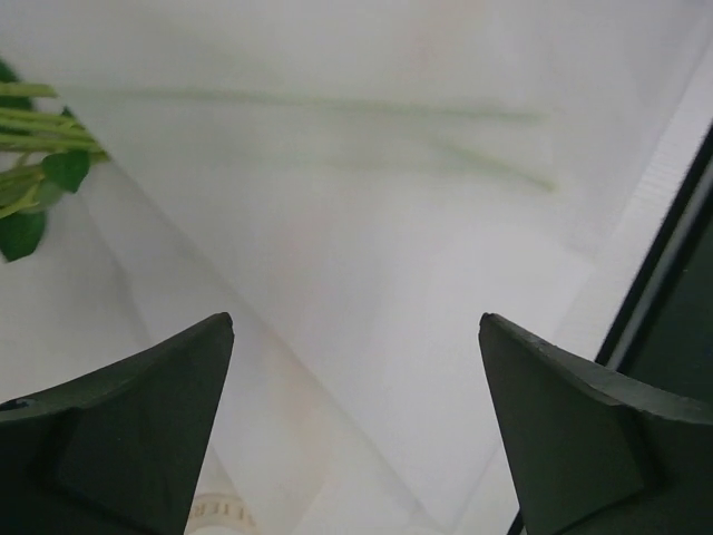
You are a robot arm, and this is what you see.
Q1. does the point at 263,388 sit closer to the lens than the point at 136,93 does
A1. No.

Q2. how far away is the point at 294,307 from the camera in this shot
Tell me briefly.
A2. About 25.1 centimeters.

Q3. Of the point at 248,470 and the point at 20,44, which lies nearer to the camera? Tell me briefly.
A3. Should be the point at 20,44.

Q4. From the camera, how far is the point at 507,124? Tell me briefly.
A4. Looks like 24.1 centimeters.

Q5. Is the point at 65,485 out past 10 centimeters from the camera?
A5. No.

